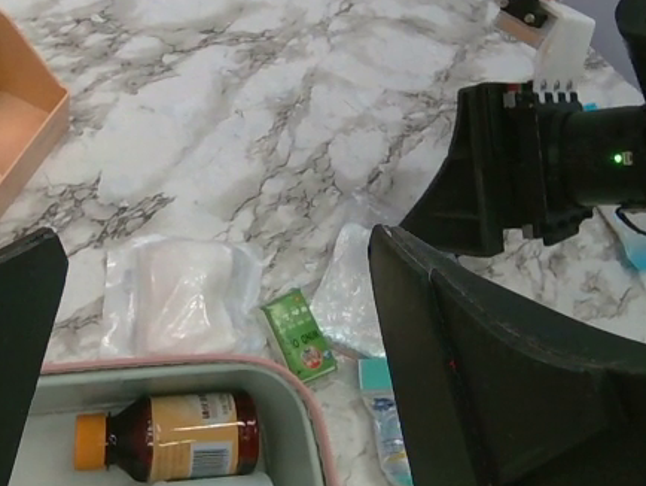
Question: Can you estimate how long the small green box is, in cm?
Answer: 5.5 centimeters.

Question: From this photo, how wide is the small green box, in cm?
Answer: 3.2 centimeters.

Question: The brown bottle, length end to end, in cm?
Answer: 9.8 centimeters.

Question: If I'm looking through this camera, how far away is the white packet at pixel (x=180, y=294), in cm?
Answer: 37.6 centimeters.

